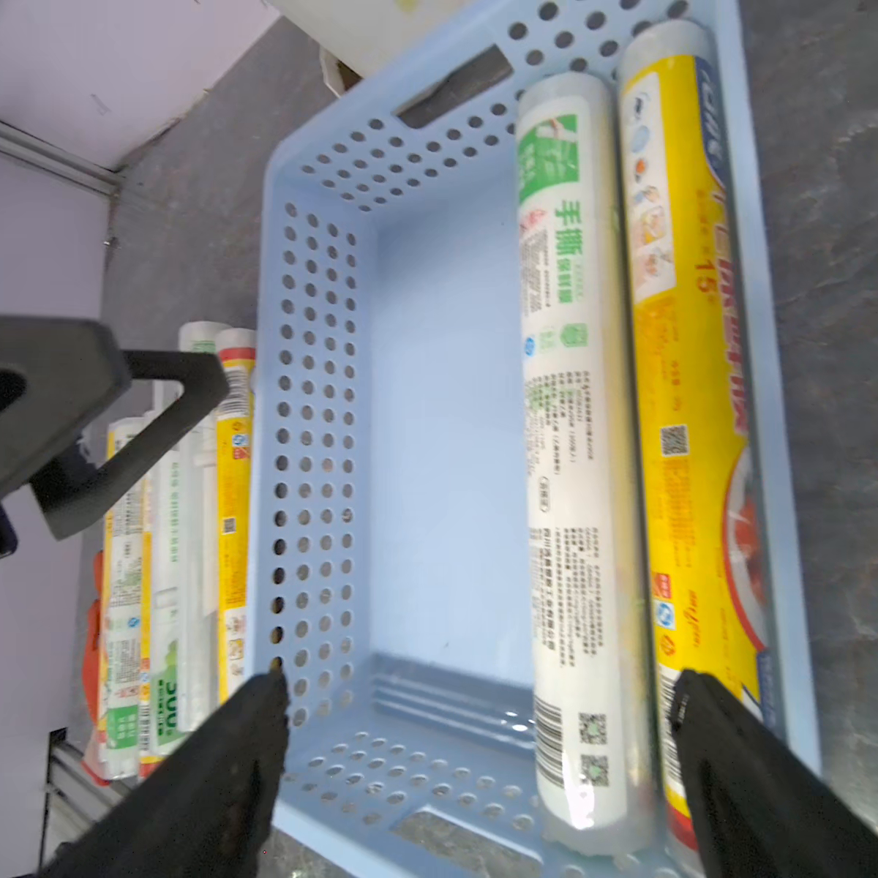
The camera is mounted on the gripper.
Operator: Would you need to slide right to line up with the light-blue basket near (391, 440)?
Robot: Nope.
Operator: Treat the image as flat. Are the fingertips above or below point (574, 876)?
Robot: Above.
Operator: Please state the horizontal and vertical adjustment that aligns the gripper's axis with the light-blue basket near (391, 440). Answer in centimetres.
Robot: Left by 5.6 cm and down by 6.3 cm.
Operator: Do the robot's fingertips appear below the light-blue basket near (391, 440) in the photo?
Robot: Yep.
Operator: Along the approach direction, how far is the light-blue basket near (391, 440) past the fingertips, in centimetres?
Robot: 22.4 cm.
